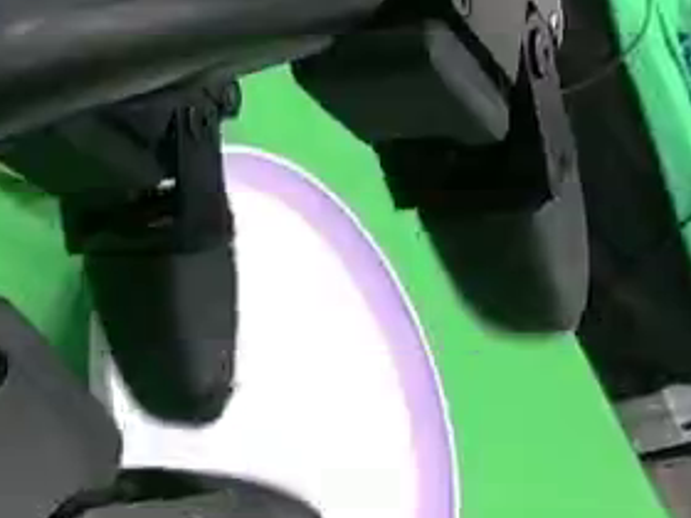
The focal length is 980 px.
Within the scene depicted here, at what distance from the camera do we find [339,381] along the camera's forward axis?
1.297ft

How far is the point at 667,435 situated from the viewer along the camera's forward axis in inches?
41.73

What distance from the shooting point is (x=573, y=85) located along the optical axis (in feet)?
2.99

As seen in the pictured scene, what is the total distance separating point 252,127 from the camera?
16.34 inches

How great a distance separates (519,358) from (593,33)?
16.44 inches

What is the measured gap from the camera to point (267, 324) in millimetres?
368

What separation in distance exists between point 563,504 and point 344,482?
0.24 m

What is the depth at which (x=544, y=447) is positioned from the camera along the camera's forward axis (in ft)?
1.88

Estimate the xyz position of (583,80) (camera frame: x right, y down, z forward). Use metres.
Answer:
(0.225, -0.169, 0.907)

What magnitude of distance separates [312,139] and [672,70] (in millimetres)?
585

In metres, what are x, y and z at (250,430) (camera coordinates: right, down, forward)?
(-0.032, 0.060, 0.340)

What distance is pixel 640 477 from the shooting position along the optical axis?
27.88 inches

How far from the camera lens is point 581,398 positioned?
2.145ft

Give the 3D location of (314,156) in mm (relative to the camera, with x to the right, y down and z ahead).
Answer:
(-14, -47, 453)

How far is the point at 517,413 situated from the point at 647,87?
45.8cm

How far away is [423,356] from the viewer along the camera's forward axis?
0.43 m

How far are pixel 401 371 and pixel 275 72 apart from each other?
148mm
